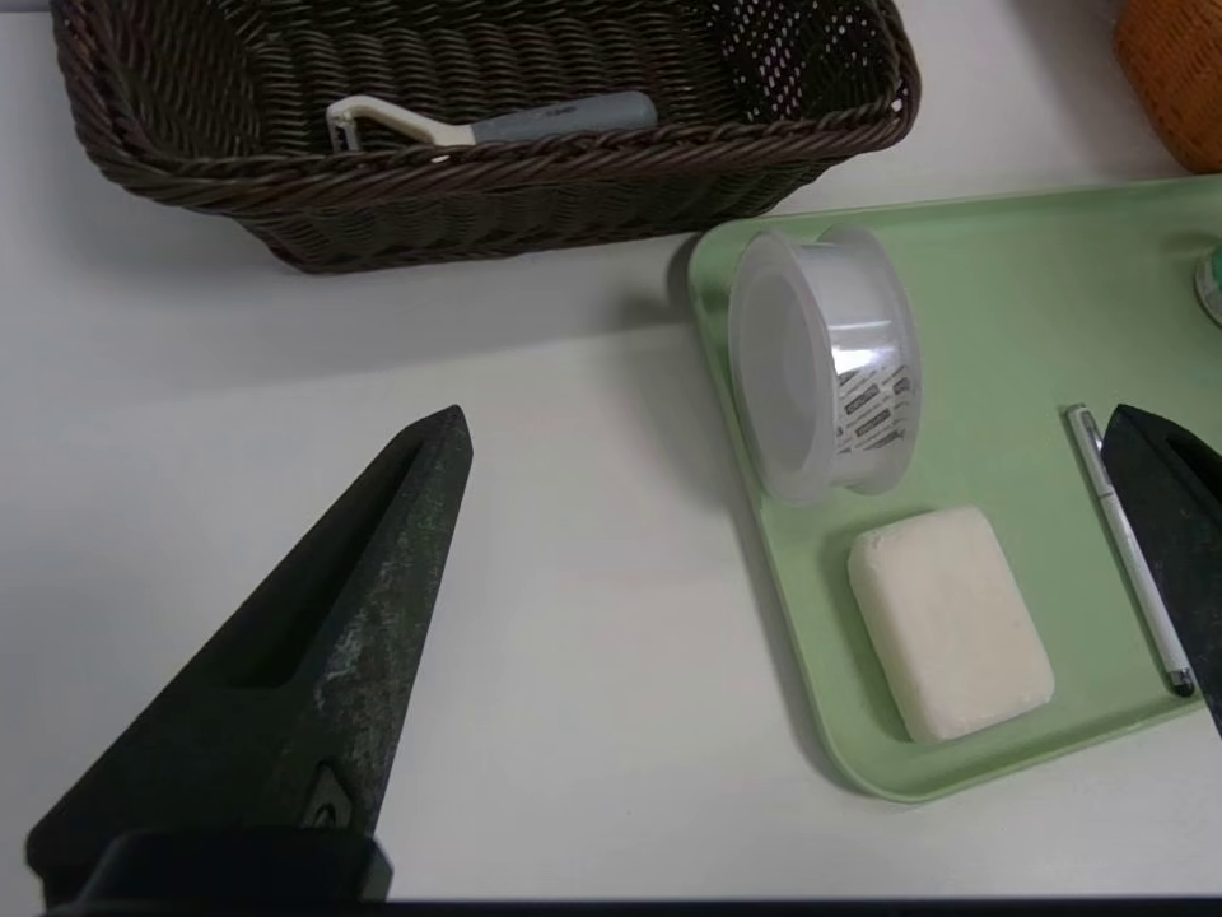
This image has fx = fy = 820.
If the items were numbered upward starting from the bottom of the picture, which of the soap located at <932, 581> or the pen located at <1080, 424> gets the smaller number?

the soap

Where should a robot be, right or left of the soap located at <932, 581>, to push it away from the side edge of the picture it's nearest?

right

